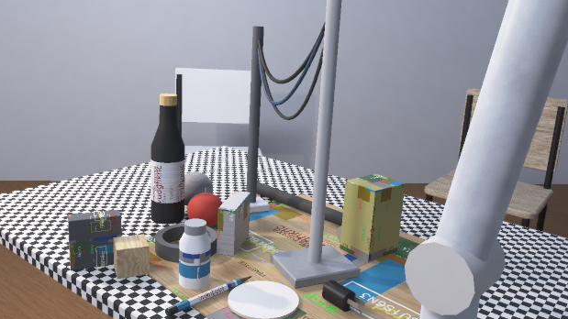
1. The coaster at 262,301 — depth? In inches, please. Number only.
27.3
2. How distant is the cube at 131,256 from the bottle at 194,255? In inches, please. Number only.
3.9
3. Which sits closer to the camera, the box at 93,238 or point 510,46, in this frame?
point 510,46
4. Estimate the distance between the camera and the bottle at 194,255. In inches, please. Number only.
27.8
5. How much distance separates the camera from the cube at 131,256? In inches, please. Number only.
28.9
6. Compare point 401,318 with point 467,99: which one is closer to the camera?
point 401,318
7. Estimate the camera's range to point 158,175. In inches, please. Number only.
36.0
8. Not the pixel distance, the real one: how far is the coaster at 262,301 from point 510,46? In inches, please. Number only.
18.1
